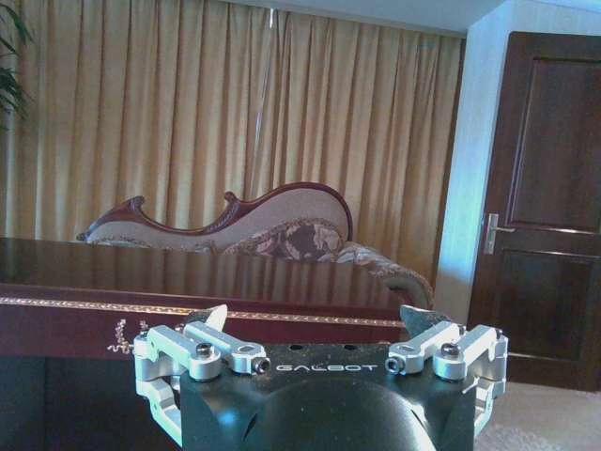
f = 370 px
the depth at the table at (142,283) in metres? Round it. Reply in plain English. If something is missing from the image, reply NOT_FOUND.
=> 0.8m or so.
